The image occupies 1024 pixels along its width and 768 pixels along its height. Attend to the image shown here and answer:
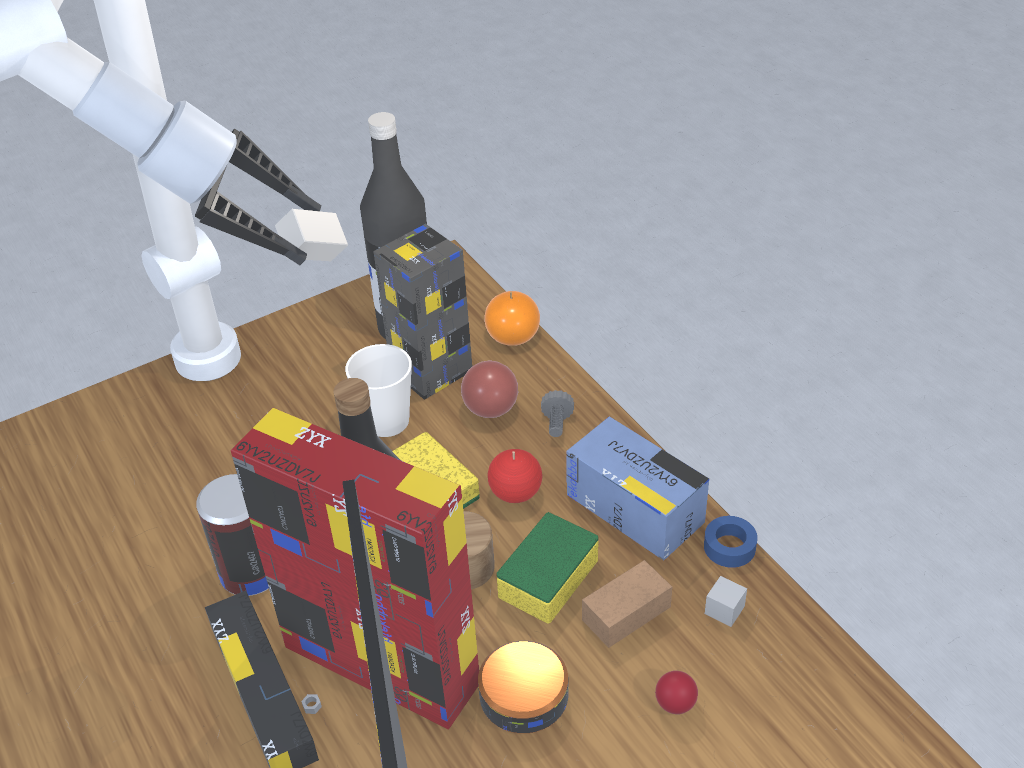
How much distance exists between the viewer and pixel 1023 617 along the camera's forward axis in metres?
2.253

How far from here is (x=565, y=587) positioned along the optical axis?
50.00 inches

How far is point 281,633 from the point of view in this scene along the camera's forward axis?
4.188 ft

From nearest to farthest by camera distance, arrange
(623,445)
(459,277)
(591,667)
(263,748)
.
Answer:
(263,748) → (591,667) → (623,445) → (459,277)

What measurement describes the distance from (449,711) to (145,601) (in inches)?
14.10

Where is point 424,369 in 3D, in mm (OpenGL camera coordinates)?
(-102, 17, -1482)

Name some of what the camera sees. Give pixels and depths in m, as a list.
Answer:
- nut (311, 699): 1.215 m
- box (626, 603): 1.244 m

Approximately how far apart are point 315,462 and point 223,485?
0.807 ft

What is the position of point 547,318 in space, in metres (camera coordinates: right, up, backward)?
(0.081, 0.149, -2.891)

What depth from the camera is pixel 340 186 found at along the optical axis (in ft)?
10.836

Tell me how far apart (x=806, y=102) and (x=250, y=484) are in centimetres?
277.6

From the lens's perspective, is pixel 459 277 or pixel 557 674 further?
pixel 459 277

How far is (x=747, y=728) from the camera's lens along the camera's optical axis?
3.868ft

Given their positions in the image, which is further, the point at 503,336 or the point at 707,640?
the point at 503,336

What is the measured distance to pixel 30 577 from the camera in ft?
4.399

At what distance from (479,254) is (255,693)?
6.528 feet

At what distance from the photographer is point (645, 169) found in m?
3.305

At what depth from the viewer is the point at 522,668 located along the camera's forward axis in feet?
3.919
